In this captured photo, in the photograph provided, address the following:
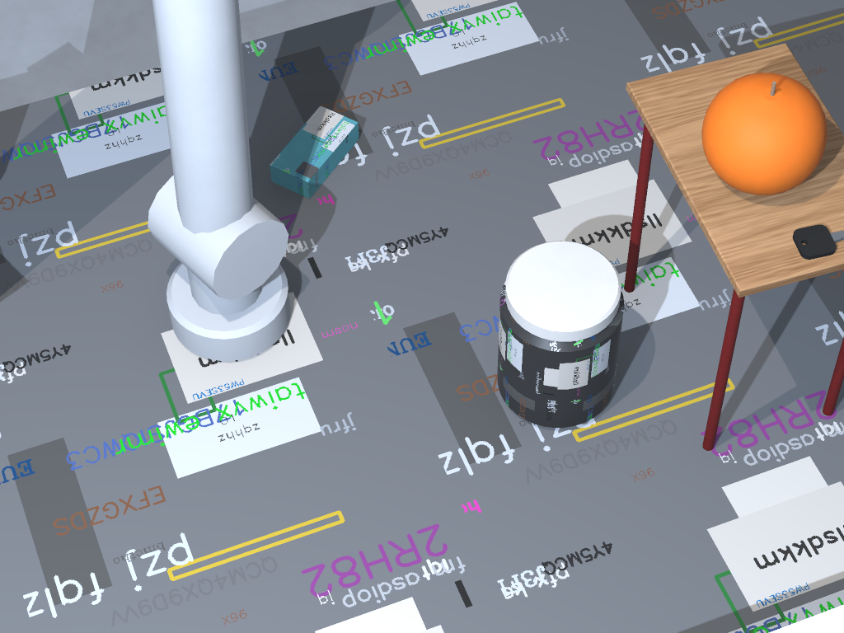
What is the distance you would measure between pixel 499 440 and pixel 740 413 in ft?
0.569

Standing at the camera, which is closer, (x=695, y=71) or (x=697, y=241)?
(x=695, y=71)

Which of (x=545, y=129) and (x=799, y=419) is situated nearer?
(x=799, y=419)

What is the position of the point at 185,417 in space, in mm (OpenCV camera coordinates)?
(-168, 72, 1327)

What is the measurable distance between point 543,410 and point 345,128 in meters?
0.307

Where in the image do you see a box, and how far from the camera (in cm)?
(314,152), 144.8 cm

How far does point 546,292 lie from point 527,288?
0.043 feet

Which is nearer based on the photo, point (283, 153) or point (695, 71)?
point (695, 71)

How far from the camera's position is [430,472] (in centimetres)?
129.7

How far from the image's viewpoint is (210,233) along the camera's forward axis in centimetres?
126.4

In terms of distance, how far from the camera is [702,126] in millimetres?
1161

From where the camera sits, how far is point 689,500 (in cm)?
128.1

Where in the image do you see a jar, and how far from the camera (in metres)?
(559,334), 1.227 metres

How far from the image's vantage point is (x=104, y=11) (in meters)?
2.804

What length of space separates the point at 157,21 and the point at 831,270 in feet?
1.445

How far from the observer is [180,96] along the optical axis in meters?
1.168

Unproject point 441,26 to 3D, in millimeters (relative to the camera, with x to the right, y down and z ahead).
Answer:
(16, -243, 1560)

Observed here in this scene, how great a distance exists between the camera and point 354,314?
1.380 metres

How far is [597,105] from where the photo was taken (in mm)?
1504
